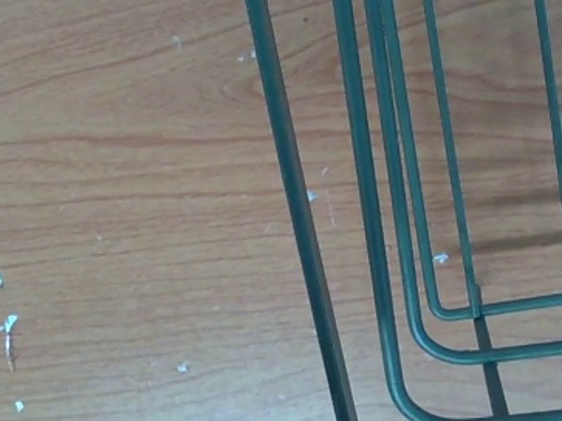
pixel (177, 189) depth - 20.7 centimetres
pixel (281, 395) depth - 20.7 centimetres
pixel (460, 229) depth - 18.9 centimetres
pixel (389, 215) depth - 19.6 centimetres
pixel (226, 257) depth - 20.6 centimetres
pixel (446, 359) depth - 19.2 centimetres
